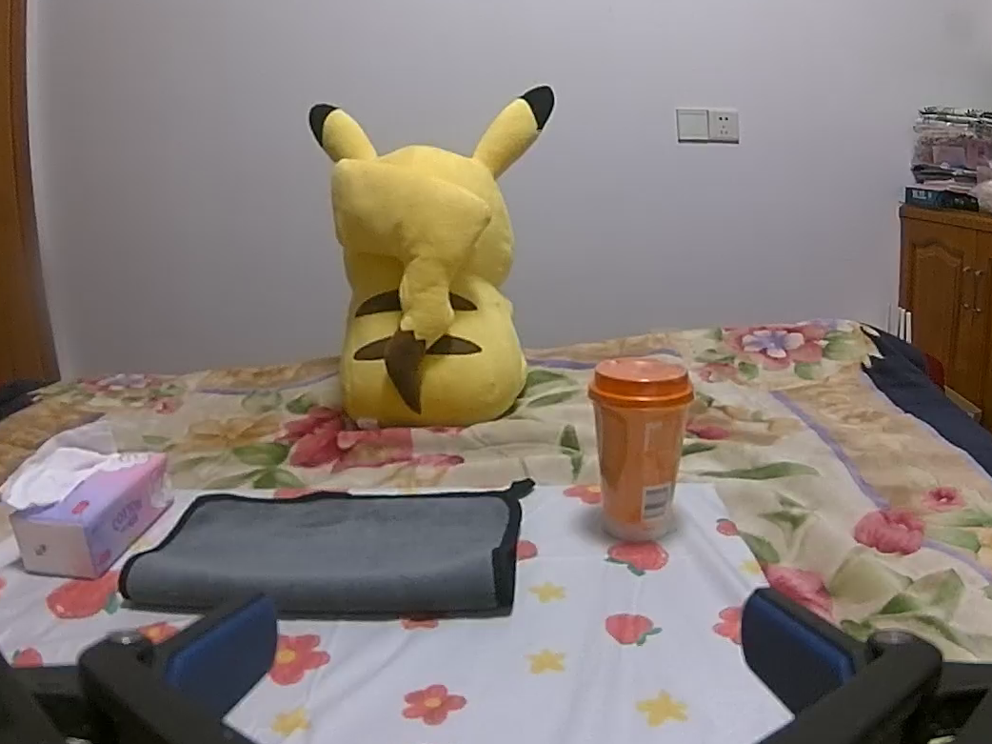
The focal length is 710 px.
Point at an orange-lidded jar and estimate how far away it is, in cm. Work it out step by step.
Location: (644, 400)
Opposite edges: (598, 449), (681, 449)
Span in the image = 681 - 598 = 83 px
Physical span ≈ 6.2 cm
Depth = focal length * physical span / span in the image = 710 * 6.2 / 83 = 53.0 cm
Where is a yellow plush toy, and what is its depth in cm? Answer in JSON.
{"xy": [422, 219], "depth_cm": 75.6}
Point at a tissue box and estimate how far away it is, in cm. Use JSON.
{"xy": [72, 537], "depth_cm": 47.6}
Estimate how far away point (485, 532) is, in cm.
54.1
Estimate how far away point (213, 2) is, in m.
1.498
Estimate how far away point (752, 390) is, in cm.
93.6
